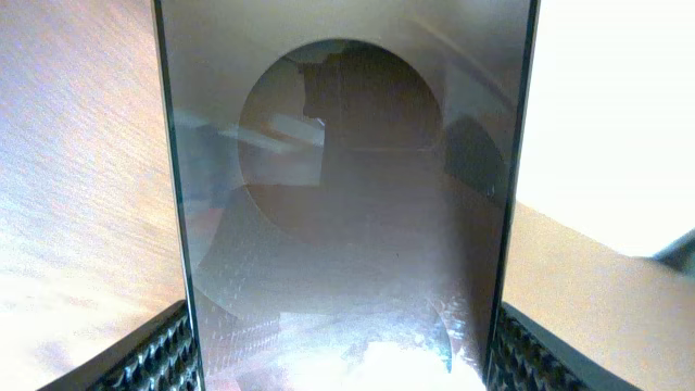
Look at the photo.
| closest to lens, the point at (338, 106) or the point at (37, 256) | The point at (338, 106) |
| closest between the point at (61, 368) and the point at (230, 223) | The point at (230, 223) |
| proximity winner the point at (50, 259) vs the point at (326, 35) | The point at (326, 35) |
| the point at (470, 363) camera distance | 3.5 in |
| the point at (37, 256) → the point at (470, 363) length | 9.8 in |
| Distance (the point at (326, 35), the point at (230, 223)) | 1.8 in |
